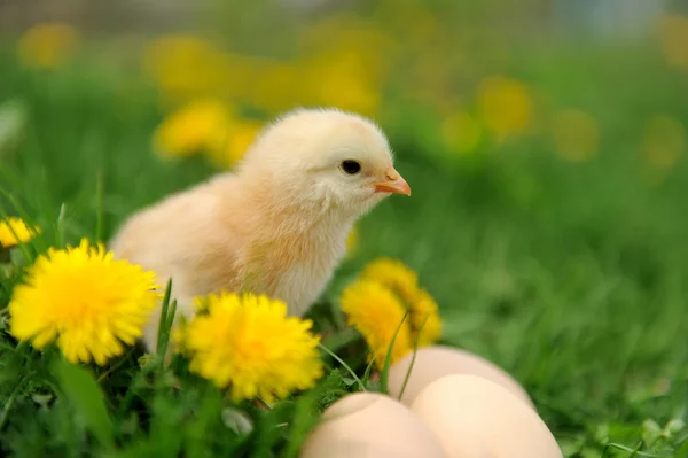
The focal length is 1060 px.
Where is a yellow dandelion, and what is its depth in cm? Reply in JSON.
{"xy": [83, 303], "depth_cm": 26.9}
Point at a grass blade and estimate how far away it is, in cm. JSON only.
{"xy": [85, 400], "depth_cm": 26.1}
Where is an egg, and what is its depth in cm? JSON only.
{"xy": [443, 367], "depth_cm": 32.5}
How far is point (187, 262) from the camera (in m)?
0.31
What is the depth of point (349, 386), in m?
0.31
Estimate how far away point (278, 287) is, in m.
0.31
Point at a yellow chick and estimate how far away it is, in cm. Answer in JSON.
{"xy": [266, 214], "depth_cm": 31.4}
